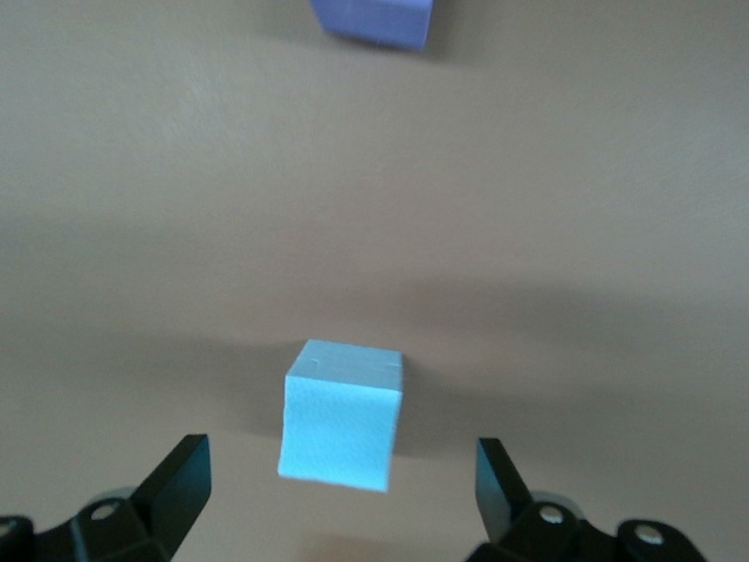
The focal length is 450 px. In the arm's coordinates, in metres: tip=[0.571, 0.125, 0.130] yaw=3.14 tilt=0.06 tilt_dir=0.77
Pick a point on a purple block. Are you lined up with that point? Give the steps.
Purple block: at (371, 21)
Where the gripper would land: (362, 373)
Gap right in the picture ≈ 0.007 m
Gap up in the picture ≈ 0.178 m
Picture right, in the arm's axes = (cos(yaw), sin(yaw)) = (cos(3.14), sin(3.14)) = (-1.000, 0.002)
Picture up, in the arm's axes = (-sin(yaw), cos(yaw)) = (-0.002, -1.000)
Move = gap right × picture right + gap up × picture up = 0.007 × (-1.000, 0.002) + 0.178 × (-0.002, -1.000) = (-0.007, -0.178) m
New position = tip + move = (0.571, 0.125) + (-0.007, -0.178) = (0.564, -0.053) m
Length of the move = √((-0.007)² + (-0.178)²) = 0.178 m
Lined up (within 0.02 m)? 0.178 ≥ 0.02, so no
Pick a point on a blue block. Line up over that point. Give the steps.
Blue block: at (342, 411)
Where the gripper would land: (362, 373)
Gap right in the picture ≈ -0.010 m
Gap up in the picture ≈ -0.016 m
Picture right, in the arm's axes = (cos(yaw), sin(yaw)) = (cos(3.14), sin(3.14)) = (-1.000, 0.002)
Picture up, in the arm's axes = (-sin(yaw), cos(yaw)) = (-0.002, -1.000)
Move = gap right × picture right + gap up × picture up = -0.010 × (-1.000, 0.002) + (-0.016) × (-0.002, -1.000) = (0.010, 0.016) m
New position = tip + move = (0.571, 0.125) + (0.010, 0.016) = (0.581, 0.141) m
Length of the move = √(0.010² + 0.016²) = 0.019 m
Lined up before moving (within 0.02 m)? 0.019 < 0.02, so yes
